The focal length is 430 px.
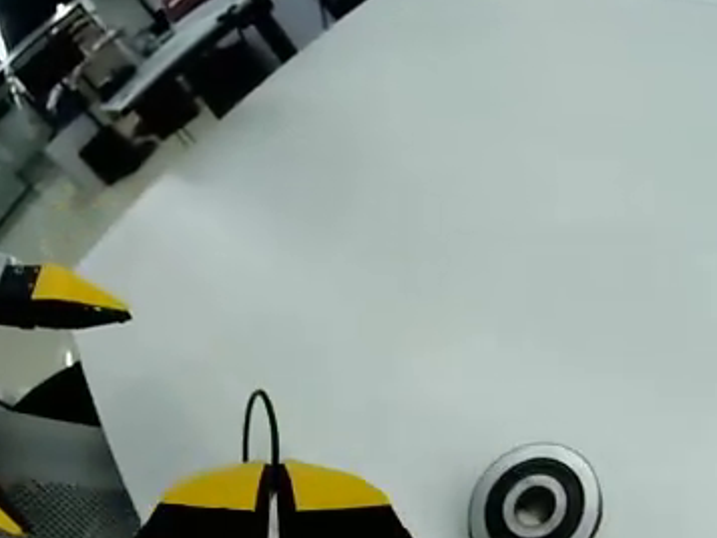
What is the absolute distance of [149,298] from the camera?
0.309m

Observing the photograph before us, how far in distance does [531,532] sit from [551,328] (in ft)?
0.280

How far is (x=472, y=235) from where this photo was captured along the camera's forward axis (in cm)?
21.3

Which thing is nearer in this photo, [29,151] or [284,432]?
[284,432]

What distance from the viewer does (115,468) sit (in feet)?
0.757

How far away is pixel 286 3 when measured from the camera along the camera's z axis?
67.85 inches

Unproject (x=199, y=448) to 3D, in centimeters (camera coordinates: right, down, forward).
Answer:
(-7.7, 9.3, 19.3)

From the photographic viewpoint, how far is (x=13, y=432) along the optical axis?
0.191 metres

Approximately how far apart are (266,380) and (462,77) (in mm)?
278

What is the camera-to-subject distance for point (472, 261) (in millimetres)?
203

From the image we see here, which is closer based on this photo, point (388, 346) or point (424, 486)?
point (424, 486)

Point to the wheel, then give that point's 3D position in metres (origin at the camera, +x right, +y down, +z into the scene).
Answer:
(535, 504), at (0.057, 0.070, 0.107)

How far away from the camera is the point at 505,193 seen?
0.222m

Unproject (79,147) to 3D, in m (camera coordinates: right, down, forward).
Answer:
(-2.317, -1.033, 2.920)

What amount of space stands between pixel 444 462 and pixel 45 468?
0.238 meters

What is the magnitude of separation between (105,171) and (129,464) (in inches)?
145.41

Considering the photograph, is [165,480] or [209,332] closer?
[165,480]

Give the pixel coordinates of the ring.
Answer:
(262,430)

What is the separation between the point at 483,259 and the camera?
20.1cm
